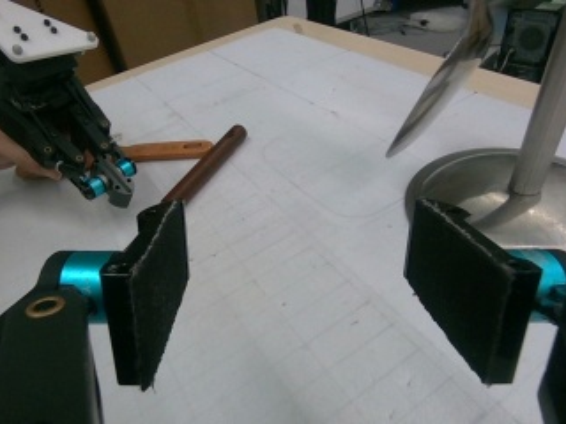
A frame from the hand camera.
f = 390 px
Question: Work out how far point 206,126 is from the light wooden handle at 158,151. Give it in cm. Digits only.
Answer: 7.0

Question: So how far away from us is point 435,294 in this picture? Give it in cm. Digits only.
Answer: 9.4

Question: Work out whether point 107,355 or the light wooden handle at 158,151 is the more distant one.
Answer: light wooden handle at 158,151

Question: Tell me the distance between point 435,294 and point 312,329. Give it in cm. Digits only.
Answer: 14.2

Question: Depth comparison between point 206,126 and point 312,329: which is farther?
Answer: point 206,126

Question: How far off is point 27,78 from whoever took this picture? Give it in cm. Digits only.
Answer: 25.7

